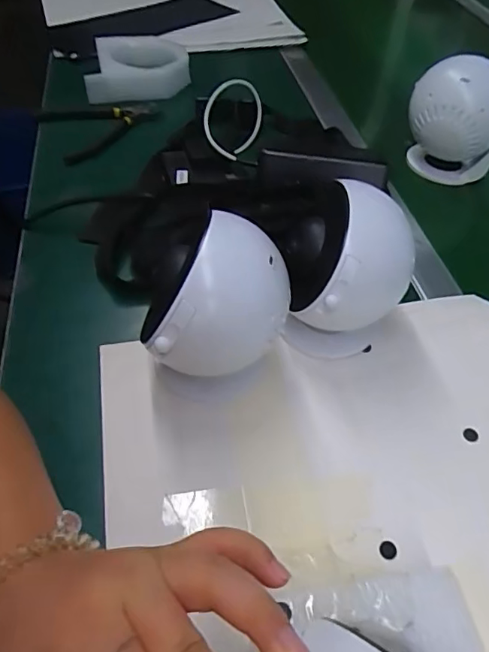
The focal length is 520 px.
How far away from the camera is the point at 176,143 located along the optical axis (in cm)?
56.4

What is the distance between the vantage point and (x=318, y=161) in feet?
1.613

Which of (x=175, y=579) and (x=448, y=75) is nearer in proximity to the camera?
(x=175, y=579)

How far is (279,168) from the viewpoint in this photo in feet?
1.633

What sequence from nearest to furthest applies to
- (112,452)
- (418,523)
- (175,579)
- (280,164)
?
1. (175,579)
2. (418,523)
3. (112,452)
4. (280,164)

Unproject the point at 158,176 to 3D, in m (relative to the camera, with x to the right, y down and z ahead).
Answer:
(-0.086, -0.152, 0.523)

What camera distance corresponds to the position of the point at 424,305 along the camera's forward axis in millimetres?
449

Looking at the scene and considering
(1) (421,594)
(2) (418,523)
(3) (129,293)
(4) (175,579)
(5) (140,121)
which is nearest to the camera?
(4) (175,579)

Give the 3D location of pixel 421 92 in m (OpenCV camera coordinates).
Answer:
(0.194, -0.256, 0.551)

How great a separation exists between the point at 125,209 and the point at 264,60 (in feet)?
1.541

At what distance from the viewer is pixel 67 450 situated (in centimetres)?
36.5

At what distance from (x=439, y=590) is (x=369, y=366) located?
17.7 cm

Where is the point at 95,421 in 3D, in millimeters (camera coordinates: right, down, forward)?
(-106, 68, 376)

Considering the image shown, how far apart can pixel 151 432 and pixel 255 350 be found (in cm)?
9.8

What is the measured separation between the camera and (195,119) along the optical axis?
1.944ft

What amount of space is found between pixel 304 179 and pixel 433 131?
0.173m

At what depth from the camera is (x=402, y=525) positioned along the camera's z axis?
31.7 centimetres

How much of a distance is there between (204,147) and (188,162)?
0.025 meters

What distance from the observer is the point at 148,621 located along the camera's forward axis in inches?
7.08

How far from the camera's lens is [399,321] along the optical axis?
43.0 centimetres

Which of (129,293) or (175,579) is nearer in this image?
(175,579)

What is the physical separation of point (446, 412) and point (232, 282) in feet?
0.617
